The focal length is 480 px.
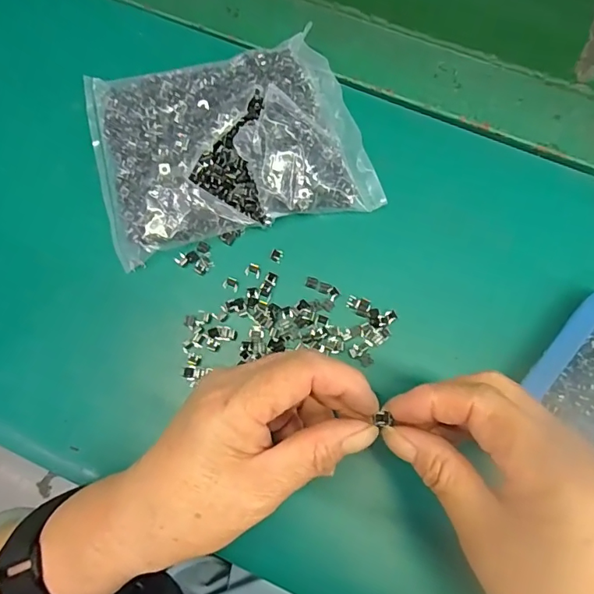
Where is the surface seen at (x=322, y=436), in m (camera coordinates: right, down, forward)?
(0.011, 0.060, 0.208)

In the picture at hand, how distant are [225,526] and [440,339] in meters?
0.17

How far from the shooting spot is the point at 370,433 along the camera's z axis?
0.21 meters

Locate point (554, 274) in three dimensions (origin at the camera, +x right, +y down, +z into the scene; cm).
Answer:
(15.9, -1.4, 29.7)

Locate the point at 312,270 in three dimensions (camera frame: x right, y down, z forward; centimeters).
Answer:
(0.9, -1.7, 30.1)

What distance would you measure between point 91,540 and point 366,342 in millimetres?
172

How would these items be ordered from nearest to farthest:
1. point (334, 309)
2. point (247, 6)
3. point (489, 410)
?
1. point (489, 410)
2. point (334, 309)
3. point (247, 6)

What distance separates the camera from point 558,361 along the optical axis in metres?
0.26

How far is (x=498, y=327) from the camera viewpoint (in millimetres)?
302

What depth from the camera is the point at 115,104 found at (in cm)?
31.7

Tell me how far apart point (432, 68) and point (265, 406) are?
26.2 centimetres

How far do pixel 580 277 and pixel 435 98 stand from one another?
149 mm

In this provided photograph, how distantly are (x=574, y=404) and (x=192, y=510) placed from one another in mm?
216

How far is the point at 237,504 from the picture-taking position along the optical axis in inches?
7.71

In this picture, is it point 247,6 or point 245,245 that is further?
point 247,6

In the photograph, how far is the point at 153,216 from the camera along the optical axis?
0.960 feet

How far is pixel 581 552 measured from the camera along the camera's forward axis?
6.46 inches

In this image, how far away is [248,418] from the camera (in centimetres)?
19.2

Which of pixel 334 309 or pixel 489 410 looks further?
pixel 334 309

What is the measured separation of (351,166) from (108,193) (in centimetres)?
15.6

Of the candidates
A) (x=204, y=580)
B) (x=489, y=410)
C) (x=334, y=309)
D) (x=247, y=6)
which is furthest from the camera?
(x=204, y=580)

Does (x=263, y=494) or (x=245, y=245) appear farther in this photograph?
(x=245, y=245)

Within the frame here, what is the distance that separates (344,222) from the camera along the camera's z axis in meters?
0.31
